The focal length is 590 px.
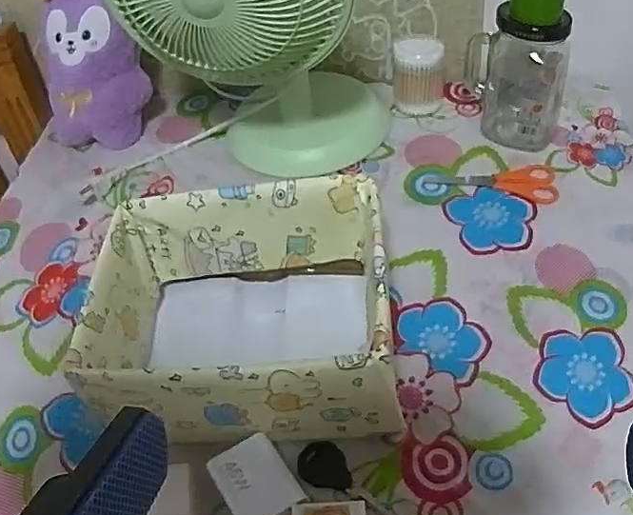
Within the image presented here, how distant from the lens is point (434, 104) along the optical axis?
0.617 m

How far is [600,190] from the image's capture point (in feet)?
1.687

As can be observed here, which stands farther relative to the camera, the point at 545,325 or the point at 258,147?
the point at 258,147

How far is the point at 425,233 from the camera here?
501 millimetres

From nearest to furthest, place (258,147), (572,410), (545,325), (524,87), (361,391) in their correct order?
(361,391), (572,410), (545,325), (524,87), (258,147)

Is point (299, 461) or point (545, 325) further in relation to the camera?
point (545, 325)

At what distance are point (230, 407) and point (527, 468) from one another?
195 millimetres

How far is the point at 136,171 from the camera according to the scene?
0.613 meters

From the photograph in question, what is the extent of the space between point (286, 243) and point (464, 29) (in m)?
0.358

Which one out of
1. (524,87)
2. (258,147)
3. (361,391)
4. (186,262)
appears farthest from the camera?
(258,147)

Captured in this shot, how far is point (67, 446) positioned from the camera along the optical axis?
40.2 cm

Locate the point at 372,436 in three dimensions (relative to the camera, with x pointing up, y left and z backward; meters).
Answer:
(-0.121, -0.036, -0.383)

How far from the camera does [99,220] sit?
56.6cm

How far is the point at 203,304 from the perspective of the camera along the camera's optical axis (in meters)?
0.467

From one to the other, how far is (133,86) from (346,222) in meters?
0.331

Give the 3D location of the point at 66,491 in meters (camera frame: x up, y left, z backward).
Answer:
(-0.038, 0.042, -0.085)

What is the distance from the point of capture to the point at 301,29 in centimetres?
41.8

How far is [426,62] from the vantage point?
570 millimetres

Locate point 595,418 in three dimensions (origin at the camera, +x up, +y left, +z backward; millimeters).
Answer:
(-114, -191, -364)

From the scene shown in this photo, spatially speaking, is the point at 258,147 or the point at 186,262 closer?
the point at 186,262

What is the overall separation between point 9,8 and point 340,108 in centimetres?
45.0

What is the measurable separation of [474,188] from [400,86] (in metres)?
0.152

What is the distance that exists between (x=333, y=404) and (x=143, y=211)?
20.6 centimetres
